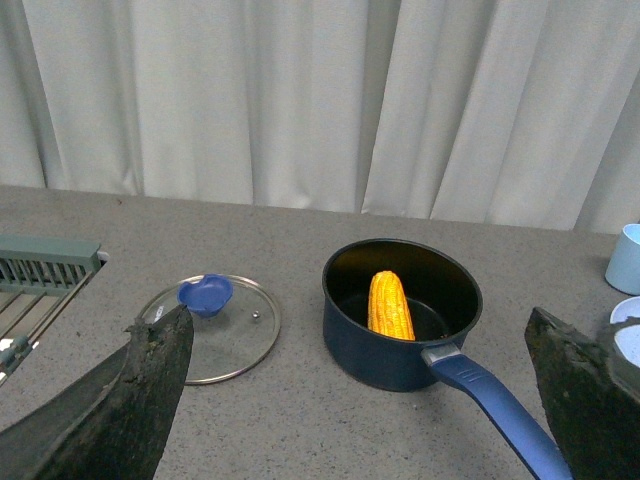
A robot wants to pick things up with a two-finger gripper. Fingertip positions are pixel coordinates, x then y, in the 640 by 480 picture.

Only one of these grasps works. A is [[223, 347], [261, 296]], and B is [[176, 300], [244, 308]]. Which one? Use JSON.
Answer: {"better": "B", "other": "misses"}

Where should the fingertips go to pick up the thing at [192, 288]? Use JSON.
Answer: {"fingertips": [[170, 313], [242, 302]]}

